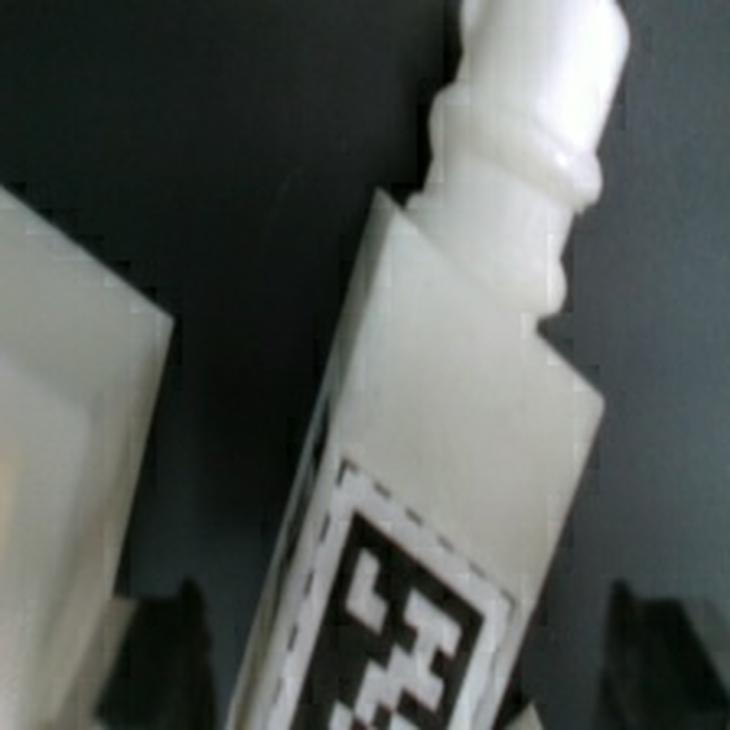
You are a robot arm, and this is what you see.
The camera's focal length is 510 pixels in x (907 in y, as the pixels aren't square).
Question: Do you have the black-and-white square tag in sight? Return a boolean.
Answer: true

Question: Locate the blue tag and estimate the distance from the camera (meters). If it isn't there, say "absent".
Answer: absent

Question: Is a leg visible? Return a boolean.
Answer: true

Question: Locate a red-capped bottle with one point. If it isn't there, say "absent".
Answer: absent

